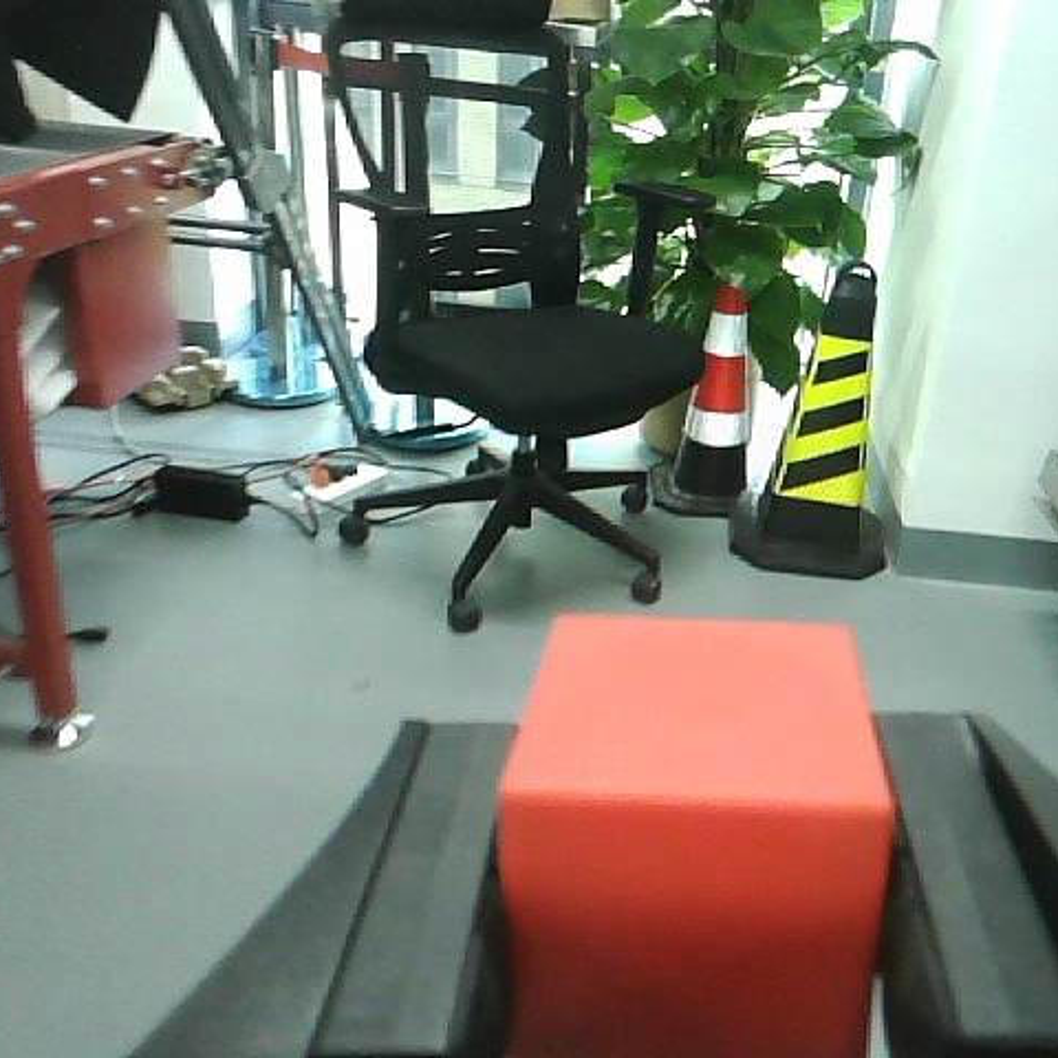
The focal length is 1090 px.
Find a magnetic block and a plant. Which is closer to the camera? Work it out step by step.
Magnetic block: pixel (697, 814), depth: about 8.2 cm
Plant: pixel (737, 100), depth: about 226.3 cm
Comparison: 8.2 < 226.3
Closer: magnetic block
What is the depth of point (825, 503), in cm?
225.8
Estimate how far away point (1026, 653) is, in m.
2.063
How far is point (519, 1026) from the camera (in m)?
0.089
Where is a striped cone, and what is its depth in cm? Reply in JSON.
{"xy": [704, 483], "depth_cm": 249.4}
